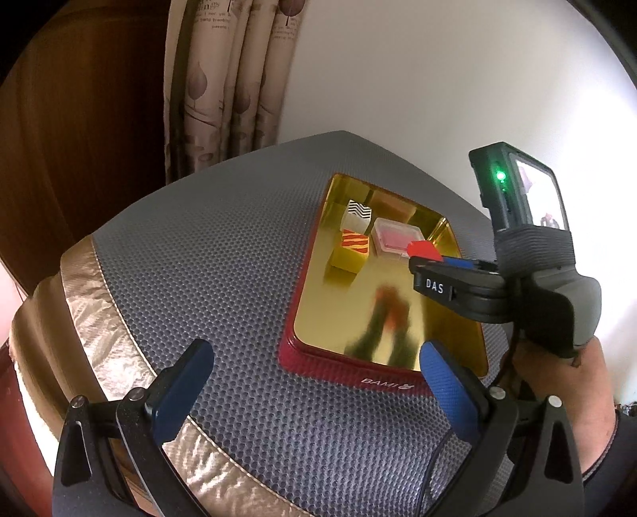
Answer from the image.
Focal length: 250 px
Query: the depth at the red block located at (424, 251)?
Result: The camera is 24.5 cm from the red block located at (424, 251).
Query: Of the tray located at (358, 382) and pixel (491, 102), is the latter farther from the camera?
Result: Yes
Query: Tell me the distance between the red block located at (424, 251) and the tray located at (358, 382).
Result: They're about 15.3 cm apart.
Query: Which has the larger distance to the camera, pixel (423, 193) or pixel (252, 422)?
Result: Pixel (423, 193) lies farther out.
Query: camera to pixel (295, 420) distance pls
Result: Approximately 15.8 cm.
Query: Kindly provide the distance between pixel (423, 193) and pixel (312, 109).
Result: Approximately 44.1 cm.
